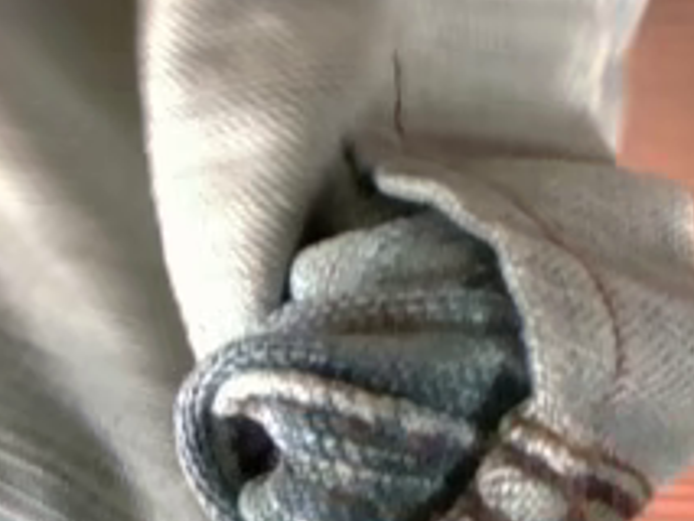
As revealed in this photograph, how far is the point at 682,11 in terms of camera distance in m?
0.20

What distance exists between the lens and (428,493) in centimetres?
7.9

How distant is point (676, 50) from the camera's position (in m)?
0.20

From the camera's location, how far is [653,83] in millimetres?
207
